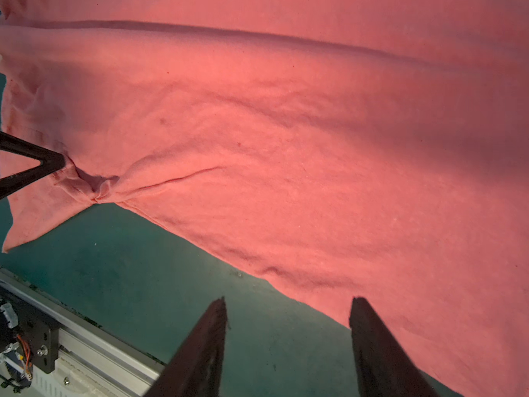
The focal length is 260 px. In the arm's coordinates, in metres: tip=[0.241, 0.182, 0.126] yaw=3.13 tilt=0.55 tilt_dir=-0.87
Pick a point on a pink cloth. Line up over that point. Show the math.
Pink cloth: pixel (381, 121)
Spot straight below the gripper: (333, 232)
Error right in the picture ≈ 0.033 m
Error up in the picture ≈ 0.076 m
Picture right, in the arm's axes = (cos(yaw), sin(yaw)) = (cos(3.13), sin(3.13)) = (-1.000, 0.012)
Picture up, in the arm's axes = (-sin(yaw), cos(yaw)) = (-0.012, -1.000)
Move = error right × picture right + error up × picture up = 0.033 × (-1.000, 0.012) + 0.076 × (-0.012, -1.000) = (-0.034, -0.076) m
Goal = tip + move = (0.241, 0.182) + (-0.034, -0.076) = (0.207, 0.106) m
Length of the move = √((-0.034)² + (-0.076)²) = 0.083 m
Lined up before moving (within 0.02 m)? 0.083 ≥ 0.02, so no
